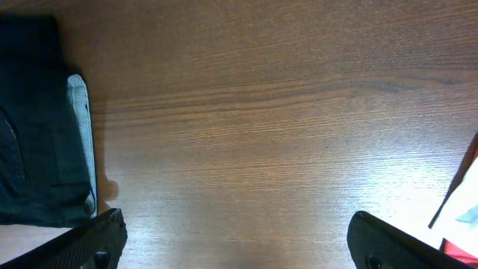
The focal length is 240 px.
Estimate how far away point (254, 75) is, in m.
0.282
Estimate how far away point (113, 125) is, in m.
0.337
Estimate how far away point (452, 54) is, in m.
0.239
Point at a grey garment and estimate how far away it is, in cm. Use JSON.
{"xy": [77, 93], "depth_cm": 32.5}
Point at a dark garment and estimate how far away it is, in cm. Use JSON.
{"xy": [43, 170], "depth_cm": 34.6}
